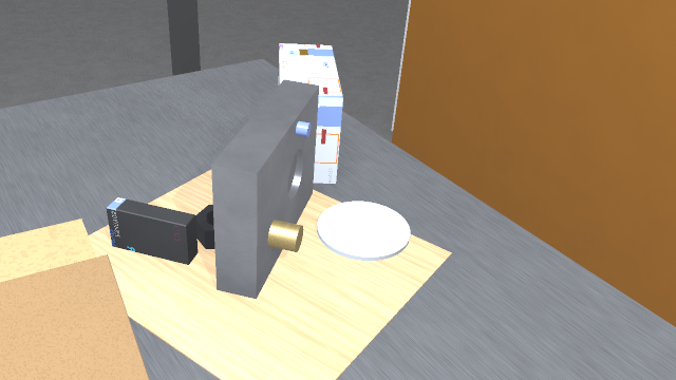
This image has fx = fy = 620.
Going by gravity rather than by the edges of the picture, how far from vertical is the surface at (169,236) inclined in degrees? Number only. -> 0
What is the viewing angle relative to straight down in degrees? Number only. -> 57
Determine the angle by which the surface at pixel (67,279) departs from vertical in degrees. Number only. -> 71
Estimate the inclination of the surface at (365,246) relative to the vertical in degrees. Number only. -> 90
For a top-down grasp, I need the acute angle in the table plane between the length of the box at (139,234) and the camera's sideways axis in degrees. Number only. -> 15
